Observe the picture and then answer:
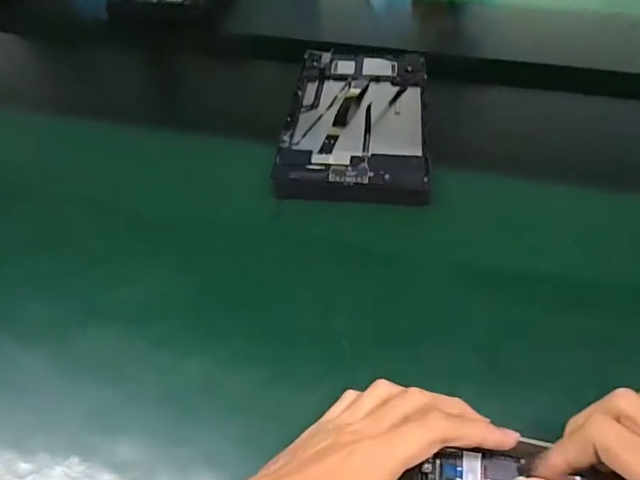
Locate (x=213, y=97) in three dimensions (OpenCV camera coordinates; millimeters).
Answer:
(-226, -303, 1018)

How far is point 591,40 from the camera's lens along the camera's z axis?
3.059ft

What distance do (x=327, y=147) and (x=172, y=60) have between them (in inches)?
24.77

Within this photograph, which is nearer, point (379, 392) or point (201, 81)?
point (379, 392)

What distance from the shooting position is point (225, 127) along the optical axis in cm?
104.9

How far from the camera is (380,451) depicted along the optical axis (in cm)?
25.3

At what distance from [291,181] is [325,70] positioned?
0.640ft

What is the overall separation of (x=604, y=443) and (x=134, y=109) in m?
0.97

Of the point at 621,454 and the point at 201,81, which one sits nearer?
the point at 621,454

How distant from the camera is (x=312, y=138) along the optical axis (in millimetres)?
491

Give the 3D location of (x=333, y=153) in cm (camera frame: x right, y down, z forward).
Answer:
(1.4, -8.7, 47.5)

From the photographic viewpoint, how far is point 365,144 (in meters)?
0.48

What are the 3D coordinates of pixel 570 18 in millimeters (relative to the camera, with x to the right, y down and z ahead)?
(510, -450, 942)

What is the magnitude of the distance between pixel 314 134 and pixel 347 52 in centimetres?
16.5

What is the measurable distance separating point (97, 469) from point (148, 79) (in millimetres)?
821

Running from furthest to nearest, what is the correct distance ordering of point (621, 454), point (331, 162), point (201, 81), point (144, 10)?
point (201, 81) → point (144, 10) → point (331, 162) → point (621, 454)

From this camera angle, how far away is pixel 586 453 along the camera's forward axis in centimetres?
24.2

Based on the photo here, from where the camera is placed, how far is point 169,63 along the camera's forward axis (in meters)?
0.96

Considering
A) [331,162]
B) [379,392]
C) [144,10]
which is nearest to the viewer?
[379,392]

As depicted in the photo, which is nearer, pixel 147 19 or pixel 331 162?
pixel 331 162

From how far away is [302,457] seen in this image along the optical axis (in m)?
0.27

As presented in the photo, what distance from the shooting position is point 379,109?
0.53 m

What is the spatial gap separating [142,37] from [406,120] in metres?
0.65
